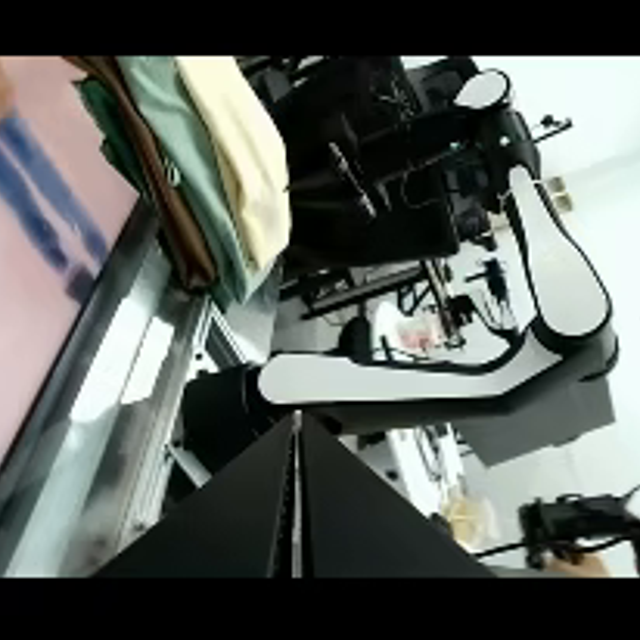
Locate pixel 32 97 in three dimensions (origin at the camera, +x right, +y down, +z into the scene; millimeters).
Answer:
(-265, -205, 682)

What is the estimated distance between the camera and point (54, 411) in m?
0.60

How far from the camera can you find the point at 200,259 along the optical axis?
0.86 meters

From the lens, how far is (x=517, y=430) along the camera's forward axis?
1989 millimetres

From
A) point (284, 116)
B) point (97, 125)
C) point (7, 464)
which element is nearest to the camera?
point (7, 464)

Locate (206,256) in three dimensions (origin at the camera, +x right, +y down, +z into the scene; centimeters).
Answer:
(-13.1, -7.4, 86.3)

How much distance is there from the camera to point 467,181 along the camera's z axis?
69.05 inches

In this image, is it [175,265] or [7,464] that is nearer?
[7,464]

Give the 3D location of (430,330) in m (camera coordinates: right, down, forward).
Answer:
(0.309, 0.031, 2.108)

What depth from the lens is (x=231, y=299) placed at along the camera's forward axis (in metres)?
0.95

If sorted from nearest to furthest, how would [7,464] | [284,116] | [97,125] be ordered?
1. [7,464]
2. [97,125]
3. [284,116]

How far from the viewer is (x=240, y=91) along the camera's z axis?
3.063 feet

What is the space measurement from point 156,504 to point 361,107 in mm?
1242

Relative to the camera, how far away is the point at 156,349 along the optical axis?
77.1cm

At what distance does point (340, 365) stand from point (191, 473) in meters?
0.18

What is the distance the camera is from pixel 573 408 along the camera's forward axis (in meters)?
1.96

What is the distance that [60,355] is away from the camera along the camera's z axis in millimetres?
631

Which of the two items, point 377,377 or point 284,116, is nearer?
point 377,377

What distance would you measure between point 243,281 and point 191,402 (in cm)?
19.7

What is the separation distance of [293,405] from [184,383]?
4.98 inches

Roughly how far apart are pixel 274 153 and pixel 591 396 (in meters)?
1.26

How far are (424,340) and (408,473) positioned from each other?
0.51 metres

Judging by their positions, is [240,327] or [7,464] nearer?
[7,464]
